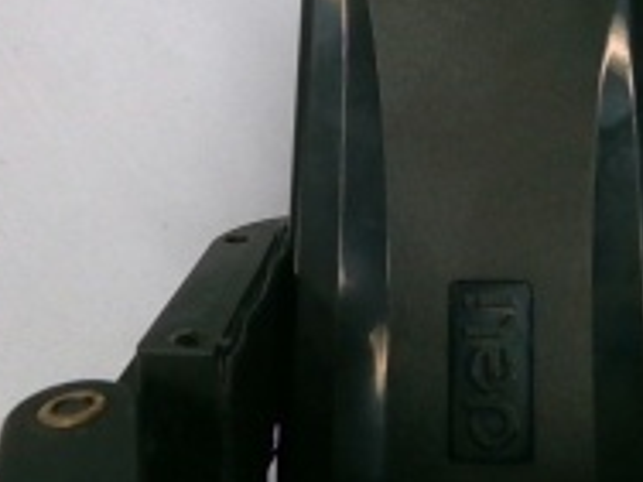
In camera coordinates, point (278, 456) has a depth of 8.1 centimeters.
Comparing how far point (100, 258) and the black power brick at (480, 117) are from the camera, the nearer is the black power brick at (480, 117).
Measured in 3D, the distance from the black power brick at (480, 117) to point (278, 456) is 4.3 centimeters.
Measured from the camera, the farther of point (525, 340) and point (135, 73) is point (135, 73).
The picture puts point (436, 456) at a depth of 7.6 centimeters.
Measured from the camera, the farther of point (436, 340) and point (117, 452) is point (436, 340).
